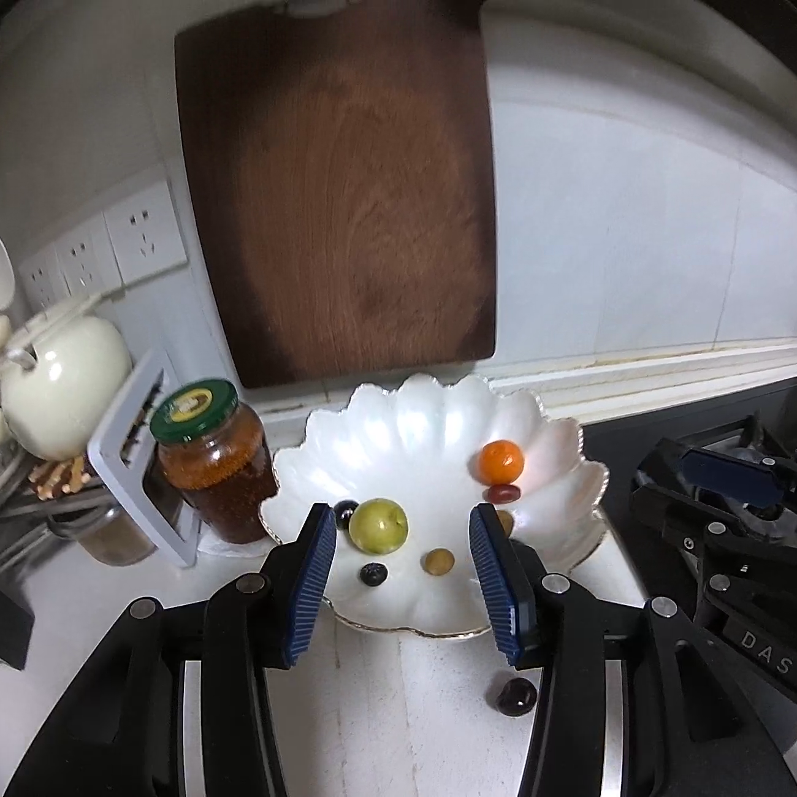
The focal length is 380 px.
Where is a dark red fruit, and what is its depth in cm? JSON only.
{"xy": [503, 493], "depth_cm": 33.1}
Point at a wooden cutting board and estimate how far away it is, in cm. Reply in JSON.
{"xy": [339, 183], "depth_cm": 26.7}
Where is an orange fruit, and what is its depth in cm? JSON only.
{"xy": [501, 460], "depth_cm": 33.9}
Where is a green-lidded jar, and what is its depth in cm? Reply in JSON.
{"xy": [213, 460], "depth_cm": 27.1}
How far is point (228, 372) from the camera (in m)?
0.393
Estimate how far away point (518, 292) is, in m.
0.375
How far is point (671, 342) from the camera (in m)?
0.433
